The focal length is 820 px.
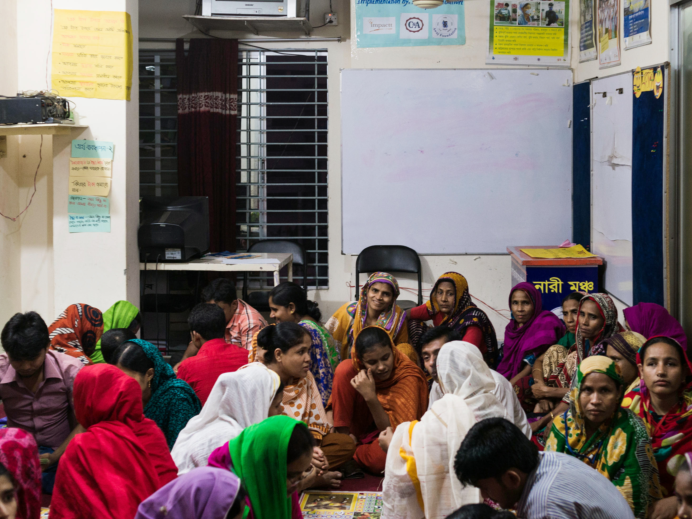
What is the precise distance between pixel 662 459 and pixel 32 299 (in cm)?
391

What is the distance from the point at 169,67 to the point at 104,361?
320 centimetres

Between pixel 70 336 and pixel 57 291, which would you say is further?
pixel 57 291

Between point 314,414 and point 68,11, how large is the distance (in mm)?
2998

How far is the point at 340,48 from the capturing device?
6.06 m

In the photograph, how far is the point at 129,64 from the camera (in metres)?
4.98

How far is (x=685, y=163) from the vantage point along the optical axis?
12.6 feet

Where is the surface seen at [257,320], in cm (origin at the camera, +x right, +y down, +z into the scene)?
(-47, 32, 436)

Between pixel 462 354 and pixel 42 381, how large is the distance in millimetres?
1648

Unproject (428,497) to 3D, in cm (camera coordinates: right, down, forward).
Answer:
(25, 72, 250)

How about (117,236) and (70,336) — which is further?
(117,236)

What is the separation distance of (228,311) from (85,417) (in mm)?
1971

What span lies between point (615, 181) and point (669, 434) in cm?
224

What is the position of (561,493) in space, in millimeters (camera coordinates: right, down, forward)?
(511, 556, 1936)

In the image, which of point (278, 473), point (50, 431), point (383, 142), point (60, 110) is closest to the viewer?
point (278, 473)

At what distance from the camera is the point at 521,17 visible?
18.3ft

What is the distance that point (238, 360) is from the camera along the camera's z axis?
3.61 metres

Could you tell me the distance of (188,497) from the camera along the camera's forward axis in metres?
1.83

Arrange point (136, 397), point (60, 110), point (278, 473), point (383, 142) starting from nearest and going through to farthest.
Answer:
1. point (278, 473)
2. point (136, 397)
3. point (60, 110)
4. point (383, 142)

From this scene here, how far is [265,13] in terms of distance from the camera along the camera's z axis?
5.56m

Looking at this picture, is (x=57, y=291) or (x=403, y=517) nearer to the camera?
(x=403, y=517)

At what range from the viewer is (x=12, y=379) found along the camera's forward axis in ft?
10.6

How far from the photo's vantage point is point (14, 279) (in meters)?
5.16
